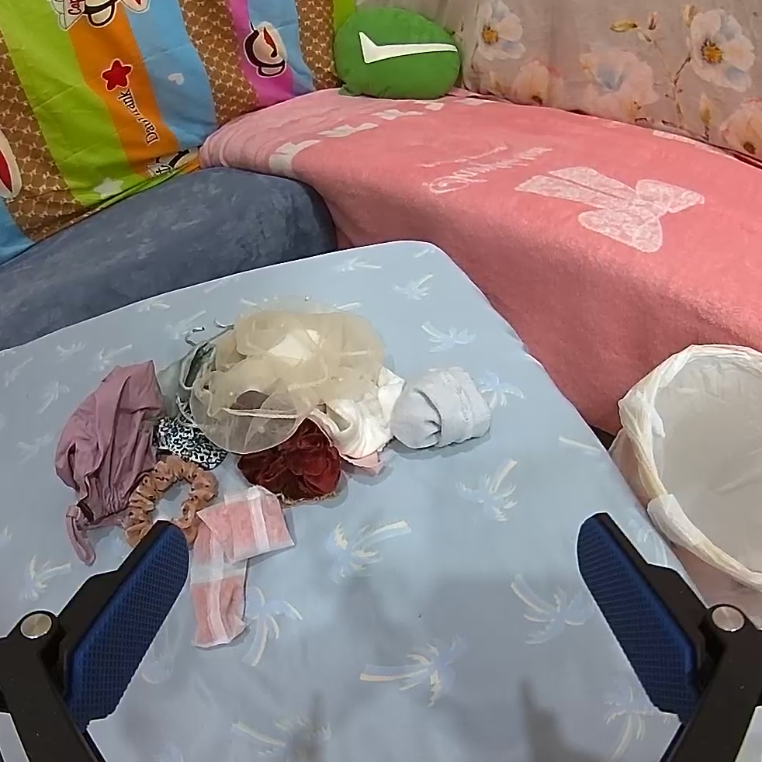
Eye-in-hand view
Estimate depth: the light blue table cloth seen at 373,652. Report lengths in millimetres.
234 millimeters

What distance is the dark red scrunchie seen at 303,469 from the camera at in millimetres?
293 millimeters

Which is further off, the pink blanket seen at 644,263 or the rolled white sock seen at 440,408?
the pink blanket

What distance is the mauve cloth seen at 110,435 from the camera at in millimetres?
300 millimeters

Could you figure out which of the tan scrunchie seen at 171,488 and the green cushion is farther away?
the green cushion

